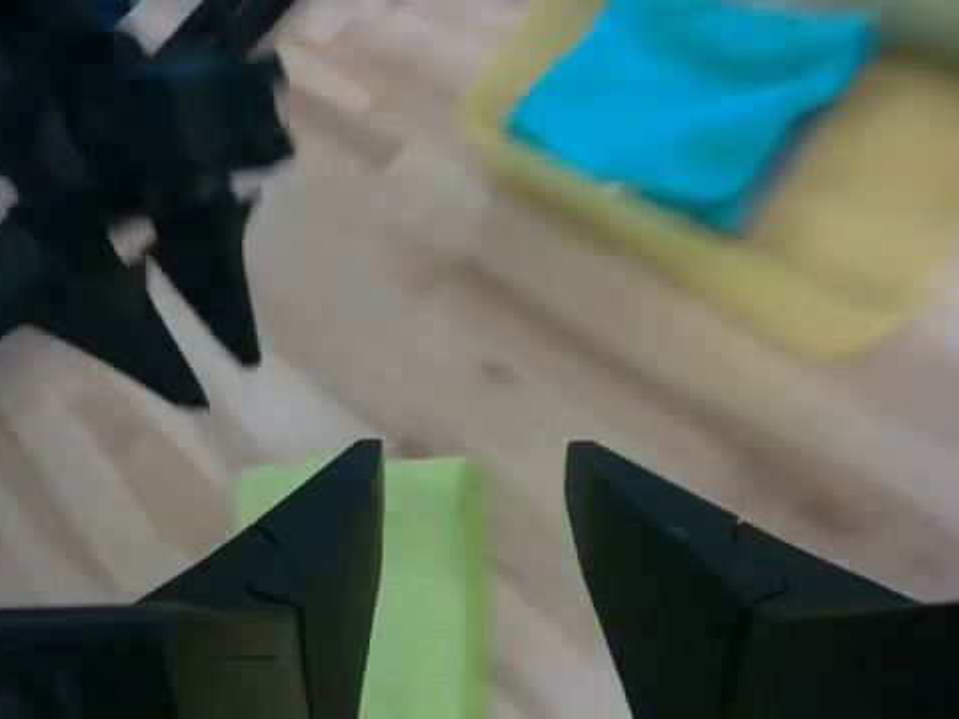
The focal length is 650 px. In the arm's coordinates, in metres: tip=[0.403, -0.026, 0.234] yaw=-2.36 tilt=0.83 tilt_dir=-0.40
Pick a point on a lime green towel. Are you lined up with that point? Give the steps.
Lime green towel: pixel (426, 660)
Where the gripper would land if it went straight down: (643, 569)
Error right in the picture ≈ -0.112 m
Error up in the picture ≈ -0.043 m
Picture right, in the arm's axes = (cos(yaw), sin(yaw)) = (cos(-2.36), sin(-2.36)) = (-0.710, -0.704)
Picture up, in the arm's axes = (-sin(yaw), cos(yaw)) = (0.704, -0.710)
Move = error right · picture right + error up · picture up = -0.112 · (-0.710, -0.704) + (-0.043) · (0.704, -0.710) = (0.049, 0.109) m
Goal = tip + move = (0.403, -0.026) + (0.049, 0.109) = (0.452, 0.083) m
Length of the move = √(0.049² + 0.109²) = 0.120 m
Lined up (within 0.02 m)? 0.120 ≥ 0.02, so no
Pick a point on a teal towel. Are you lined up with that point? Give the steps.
Teal towel: pixel (670, 106)
Where the gripper would land if it went straight down: (643, 569)
Error right in the picture ≈ 0.046 m
Error up in the picture ≈ 0.248 m
Picture right, in the arm's axes = (cos(yaw), sin(yaw)) = (cos(-2.36), sin(-2.36)) = (-0.710, -0.704)
Picture up, in the arm's axes = (-sin(yaw), cos(yaw)) = (0.704, -0.710)
Move = error right · picture right + error up · picture up = 0.046 · (-0.710, -0.704) + 0.248 · (0.704, -0.710) = (0.142, -0.208) m
Goal = tip + move = (0.403, -0.026) + (0.142, -0.208) = (0.545, -0.234) m
Length of the move = √(0.142² + (-0.208)²) = 0.252 m
Lined up (within 0.02 m)? 0.252 ≥ 0.02, so no
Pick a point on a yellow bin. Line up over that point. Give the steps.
Yellow bin: pixel (894, 178)
Where the gripper would land if it went straight down: (643, 569)
Error right in the picture ≈ 0.150 m
Error up in the picture ≈ 0.194 m
Picture right, in the arm's axes = (cos(yaw), sin(yaw)) = (cos(-2.36), sin(-2.36)) = (-0.710, -0.704)
Picture up, in the arm's axes = (-sin(yaw), cos(yaw)) = (0.704, -0.710)
Move = error right · picture right + error up · picture up = 0.150 · (-0.710, -0.704) + 0.194 · (0.704, -0.710) = (0.030, -0.243) m
Goal = tip + move = (0.403, -0.026) + (0.030, -0.243) = (0.433, -0.269) m
Length of the move = √(0.030² + (-0.243)²) = 0.245 m
Lined up to begin with (within 0.02 m)? 0.245 ≥ 0.02, so no
